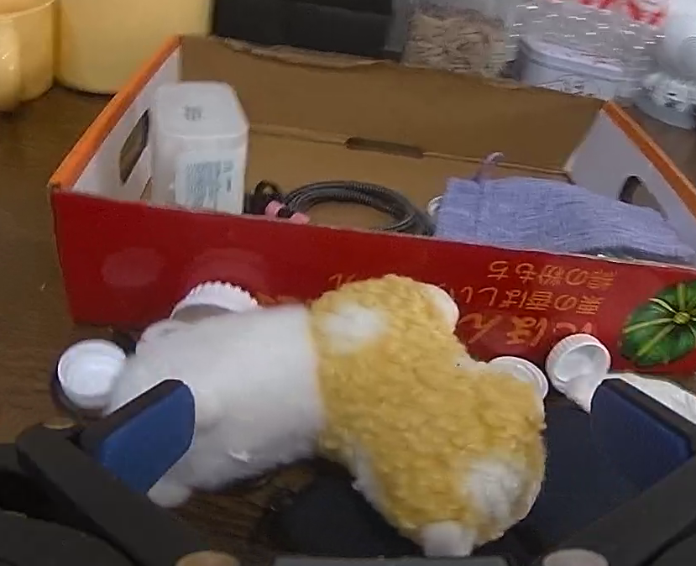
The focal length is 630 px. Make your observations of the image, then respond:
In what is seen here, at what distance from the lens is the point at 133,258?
0.248 meters

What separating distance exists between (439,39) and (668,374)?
40.1cm

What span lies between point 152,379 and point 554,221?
9.36 inches

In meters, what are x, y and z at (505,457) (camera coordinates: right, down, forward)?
(0.042, 0.048, 0.162)

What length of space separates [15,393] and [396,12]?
20.48 inches

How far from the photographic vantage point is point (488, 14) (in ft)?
1.799

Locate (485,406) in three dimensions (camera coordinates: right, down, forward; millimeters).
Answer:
(37, 34, 168)

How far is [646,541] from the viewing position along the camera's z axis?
6.4 cm

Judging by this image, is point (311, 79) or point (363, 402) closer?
point (363, 402)

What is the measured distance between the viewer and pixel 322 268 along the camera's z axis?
25.1cm

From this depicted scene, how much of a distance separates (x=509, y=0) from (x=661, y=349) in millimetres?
385

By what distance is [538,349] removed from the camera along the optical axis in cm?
28.5

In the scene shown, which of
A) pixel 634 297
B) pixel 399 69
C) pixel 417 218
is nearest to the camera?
pixel 634 297

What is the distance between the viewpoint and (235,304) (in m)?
0.244

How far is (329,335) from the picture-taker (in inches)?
7.71

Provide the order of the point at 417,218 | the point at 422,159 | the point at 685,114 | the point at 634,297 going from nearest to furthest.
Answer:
the point at 634,297
the point at 417,218
the point at 422,159
the point at 685,114

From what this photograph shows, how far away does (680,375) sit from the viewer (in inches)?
12.01

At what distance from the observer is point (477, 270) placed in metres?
0.253

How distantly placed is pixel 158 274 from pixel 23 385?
7.8 centimetres

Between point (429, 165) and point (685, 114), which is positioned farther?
point (685, 114)

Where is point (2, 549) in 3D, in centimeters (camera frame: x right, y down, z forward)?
(-4.0, 3.1, 6.0)

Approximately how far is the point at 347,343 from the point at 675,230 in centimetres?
24.4

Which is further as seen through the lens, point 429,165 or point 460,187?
point 429,165
